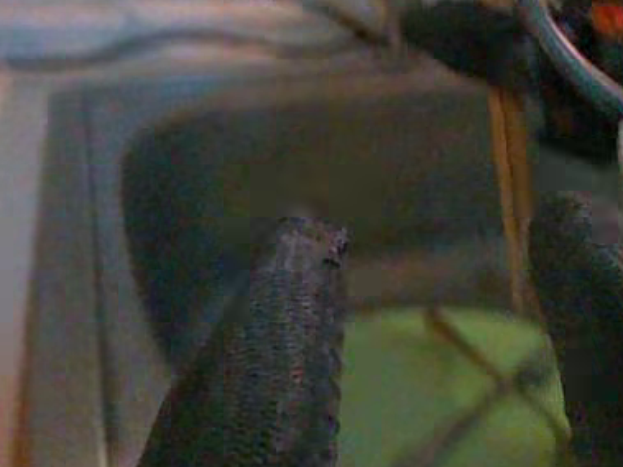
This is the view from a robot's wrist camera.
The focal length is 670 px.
1. How far into the scene is point (x=56, y=364), counting from the camera?
1: 14.6 cm
2: 21.4 cm
3: 9.9 cm
4: 31.3 cm
2
2. Measured from the camera, is point (x=293, y=201) farther than point (x=291, y=416)?
1: Yes
2: No
1
3. From this vantage point, how far off is point (x=262, y=390)?
1: 11.9 cm
2: 21.6 cm
3: 39.1 cm
4: 6.6 cm
4
4. Work out whether point (x=0, y=309) or point (x=25, y=64) is the more distant one.
1: point (x=0, y=309)
2: point (x=25, y=64)
2
